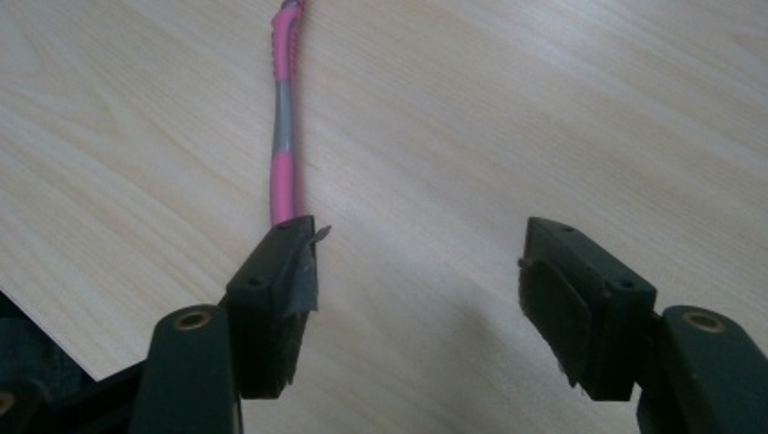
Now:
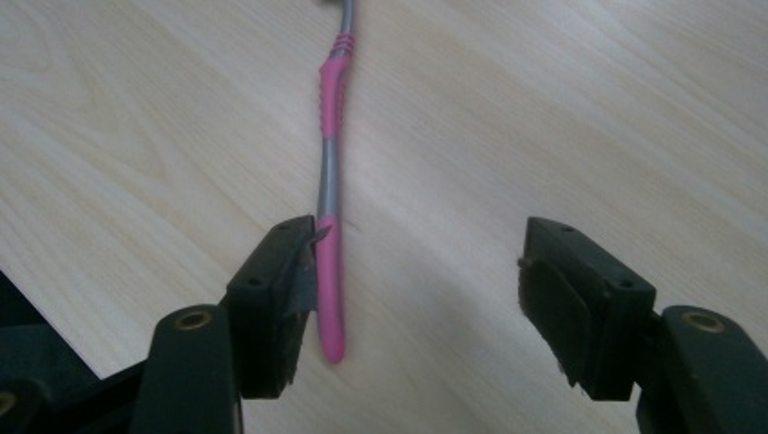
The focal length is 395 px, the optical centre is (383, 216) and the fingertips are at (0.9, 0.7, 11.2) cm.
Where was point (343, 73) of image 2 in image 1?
[295, 22]
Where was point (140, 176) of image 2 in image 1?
[90, 134]
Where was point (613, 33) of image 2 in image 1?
out of view
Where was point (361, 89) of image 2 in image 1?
[314, 40]
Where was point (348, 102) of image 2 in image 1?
[301, 52]
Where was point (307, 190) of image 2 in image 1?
[263, 136]
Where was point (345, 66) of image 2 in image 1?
[297, 16]
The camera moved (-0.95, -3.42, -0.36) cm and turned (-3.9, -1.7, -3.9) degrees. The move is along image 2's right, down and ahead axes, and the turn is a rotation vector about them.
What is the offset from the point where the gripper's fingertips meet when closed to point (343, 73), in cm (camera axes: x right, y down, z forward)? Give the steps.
In image 1: (295, 22)
Lens distortion: small
Corrected for the turn = (295, 22) rotated by (3.9, 1.7, 3.9) degrees = (319, -17)
Shift in y = -17 - 73 = -90 px
Pixels from centre = -17 - 216 = -233 px
Depth = (focal length × move down - pixels from centre × move ahead) / shift = (395 × (-3.42) - (-233) × (-0.36)) / (-90) = (-1350.9 - 83.88) / (-90) = -1434.78 / (-90) = 15.9 cm
Right of the camera = (x - centre x) × depth / focal length = (343 - 383) × 15.9 / 395 = -1.6 cm
Down from the camera = (y - centre y) × depth / focal length = (73 - 216) × 15.9 / 395 = -5.8 cm
Offset = (right, down, depth) - fingertips = (-1.6, -5.8, 15.9) - (0.9, 0.7, 11.2) = (-2.5, -6.5, 4.7) cm
Between the fingers? no
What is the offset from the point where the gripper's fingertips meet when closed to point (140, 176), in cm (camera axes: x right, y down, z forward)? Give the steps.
In image 1: (90, 134)
Lens distortion: small
Corrected for the turn = (90, 134) rotated by (3.9, 1.7, 3.9) degrees = (110, 88)
Shift in y = 88 - 176 = -88 px
Pixels from centre = 88 - 216 = -128 px
Depth = (focal length × move down - pixels from centre × move ahead) / shift = (395 × (-3.42) - (-128) × (-0.36)) / (-88) = (-1350.9 - 46.08) / (-88) = -1396.98 / (-88) = 15.9 cm
Right of the camera = (x - centre x) × depth / focal length = (140 - 383) × 15.9 / 395 = -9.8 cm
Down from the camera = (y - centre y) × depth / focal length = (176 - 216) × 15.9 / 395 = -1.6 cm
Offset = (right, down, depth) - fingertips = (-9.8, -1.6, 15.9) - (0.9, 0.7, 11.2) = (-10.7, -2.3, 4.7) cm
Between the fingers? no
